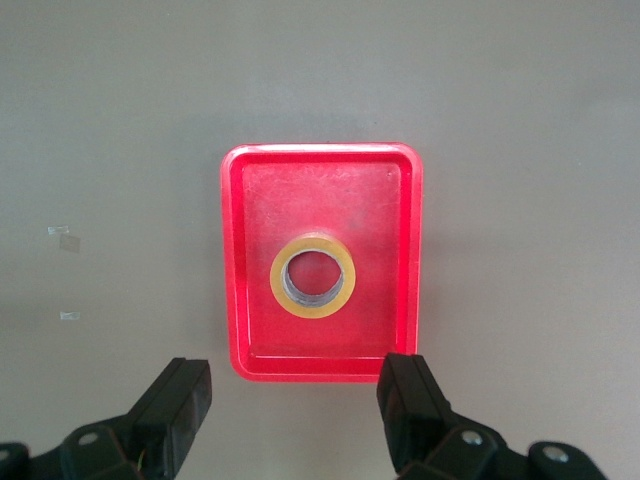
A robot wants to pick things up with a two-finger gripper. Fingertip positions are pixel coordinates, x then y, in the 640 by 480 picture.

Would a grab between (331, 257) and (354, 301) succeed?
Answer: No

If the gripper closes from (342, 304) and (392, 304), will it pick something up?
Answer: No

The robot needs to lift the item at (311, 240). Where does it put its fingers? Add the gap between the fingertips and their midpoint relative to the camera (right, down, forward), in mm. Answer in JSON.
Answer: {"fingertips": [[267, 260], [297, 268]], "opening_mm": 42, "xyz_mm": [-56, 32, 538]}

